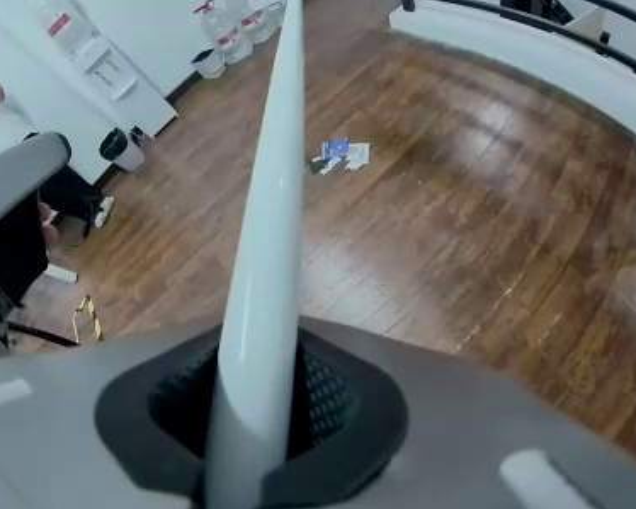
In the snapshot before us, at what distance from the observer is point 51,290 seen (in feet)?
4.857

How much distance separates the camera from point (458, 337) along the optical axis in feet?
2.443

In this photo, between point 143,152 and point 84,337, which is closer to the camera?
point 84,337

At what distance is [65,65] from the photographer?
86.5 centimetres

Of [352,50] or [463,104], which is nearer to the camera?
[463,104]

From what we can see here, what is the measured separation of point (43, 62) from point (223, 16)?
1384 millimetres

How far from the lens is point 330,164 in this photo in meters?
1.039

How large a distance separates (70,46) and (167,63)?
78.9 centimetres

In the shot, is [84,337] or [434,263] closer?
[434,263]

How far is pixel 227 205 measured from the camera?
115.3 centimetres

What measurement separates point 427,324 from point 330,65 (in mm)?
1368

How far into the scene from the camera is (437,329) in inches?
30.27

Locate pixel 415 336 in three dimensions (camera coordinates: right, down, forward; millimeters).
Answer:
(291, 247, 782)

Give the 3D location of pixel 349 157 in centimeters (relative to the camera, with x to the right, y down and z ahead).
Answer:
(14.1, -39.4, 101.9)

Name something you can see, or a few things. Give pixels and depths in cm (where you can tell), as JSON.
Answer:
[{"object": "handle", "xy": [274, 162]}, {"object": "trash", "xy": [340, 150], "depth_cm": 104.2}]

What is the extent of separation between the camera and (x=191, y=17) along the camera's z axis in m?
1.269

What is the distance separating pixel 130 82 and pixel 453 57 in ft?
6.672

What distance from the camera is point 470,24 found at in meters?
0.891
